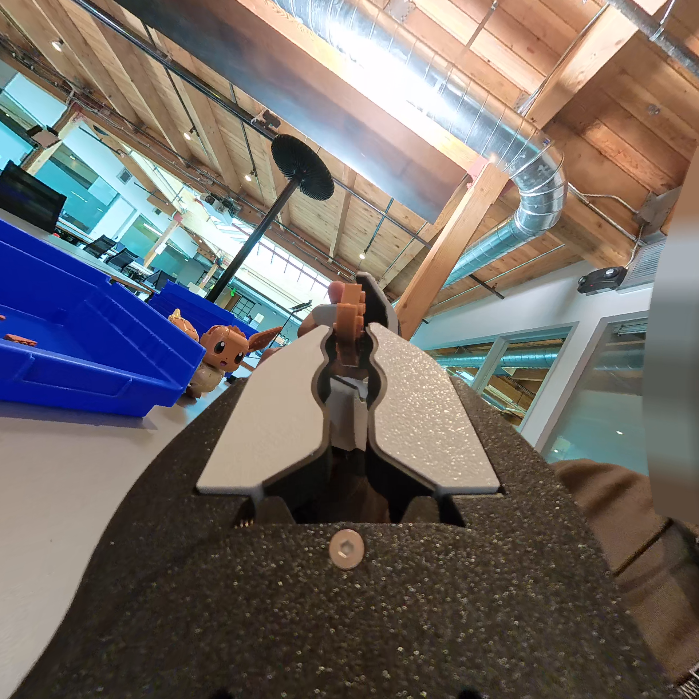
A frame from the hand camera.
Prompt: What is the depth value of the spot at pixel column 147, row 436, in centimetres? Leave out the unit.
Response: 31.4

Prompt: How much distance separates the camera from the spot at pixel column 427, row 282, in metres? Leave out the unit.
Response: 1.966

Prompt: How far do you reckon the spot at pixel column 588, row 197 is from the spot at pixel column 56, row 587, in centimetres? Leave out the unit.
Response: 302.6

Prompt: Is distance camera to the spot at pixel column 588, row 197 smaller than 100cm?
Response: No.

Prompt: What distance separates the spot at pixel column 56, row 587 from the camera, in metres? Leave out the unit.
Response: 0.143

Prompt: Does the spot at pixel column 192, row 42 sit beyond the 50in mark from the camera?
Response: Yes.

